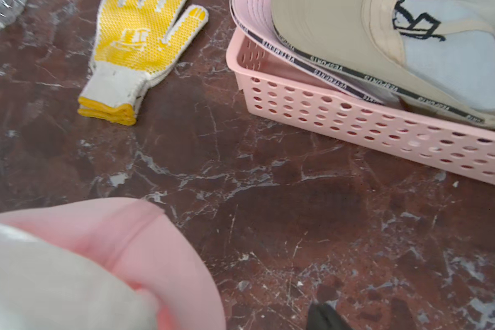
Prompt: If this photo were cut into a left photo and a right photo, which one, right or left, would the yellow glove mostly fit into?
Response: left

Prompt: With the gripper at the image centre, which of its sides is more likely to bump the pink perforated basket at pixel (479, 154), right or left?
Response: right

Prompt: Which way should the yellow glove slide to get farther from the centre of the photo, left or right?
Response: left

